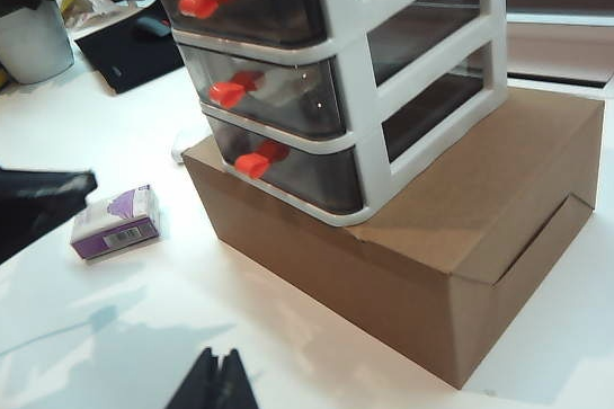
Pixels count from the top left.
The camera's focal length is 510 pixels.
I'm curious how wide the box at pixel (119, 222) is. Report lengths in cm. 4.9
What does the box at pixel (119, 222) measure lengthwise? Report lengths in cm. 8.0
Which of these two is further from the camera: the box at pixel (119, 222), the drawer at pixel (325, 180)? box
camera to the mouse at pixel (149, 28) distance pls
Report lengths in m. 0.941
